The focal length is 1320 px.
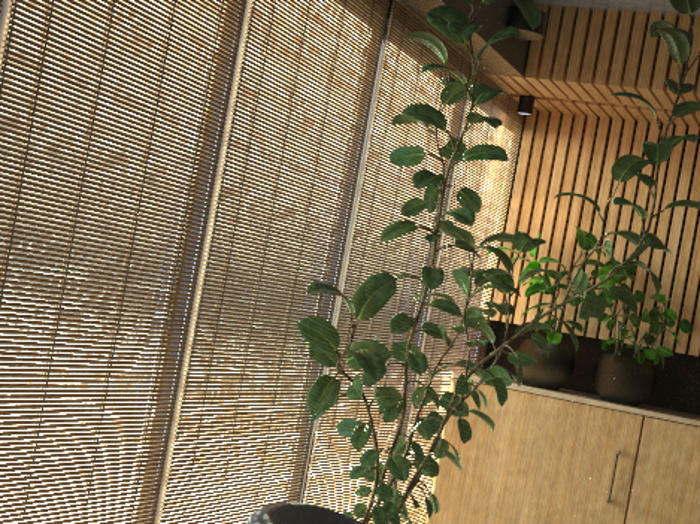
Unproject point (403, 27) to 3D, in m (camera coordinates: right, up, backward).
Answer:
(0.26, 1.16, -6.62)

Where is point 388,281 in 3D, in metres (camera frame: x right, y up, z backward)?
(0.17, -0.09, -5.88)

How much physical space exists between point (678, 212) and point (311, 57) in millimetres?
3804

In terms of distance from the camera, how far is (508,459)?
27.1 feet

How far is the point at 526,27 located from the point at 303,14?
222 cm

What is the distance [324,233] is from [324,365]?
2.02 ft

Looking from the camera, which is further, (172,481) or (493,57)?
(493,57)

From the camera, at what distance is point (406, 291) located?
24.0 feet

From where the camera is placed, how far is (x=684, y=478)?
790 centimetres

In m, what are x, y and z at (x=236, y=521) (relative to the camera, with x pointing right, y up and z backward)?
(-0.49, -1.12, -5.64)

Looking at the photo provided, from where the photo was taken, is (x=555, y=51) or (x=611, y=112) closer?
(x=555, y=51)

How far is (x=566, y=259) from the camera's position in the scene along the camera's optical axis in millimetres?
8850

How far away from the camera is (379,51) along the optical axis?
6347 mm

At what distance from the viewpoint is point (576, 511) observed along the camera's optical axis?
809 centimetres

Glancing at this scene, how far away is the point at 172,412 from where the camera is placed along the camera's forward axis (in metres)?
4.92

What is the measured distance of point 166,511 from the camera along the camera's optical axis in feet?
16.4

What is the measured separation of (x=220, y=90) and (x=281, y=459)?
214 centimetres

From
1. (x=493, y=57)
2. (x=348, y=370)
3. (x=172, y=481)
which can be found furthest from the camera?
(x=493, y=57)

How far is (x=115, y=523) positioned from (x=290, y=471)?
5.17 ft

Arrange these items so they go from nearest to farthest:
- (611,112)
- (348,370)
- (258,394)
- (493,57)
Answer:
(258,394)
(348,370)
(493,57)
(611,112)

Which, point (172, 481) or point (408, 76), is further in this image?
point (408, 76)

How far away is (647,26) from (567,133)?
1306mm

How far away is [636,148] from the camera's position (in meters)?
8.77
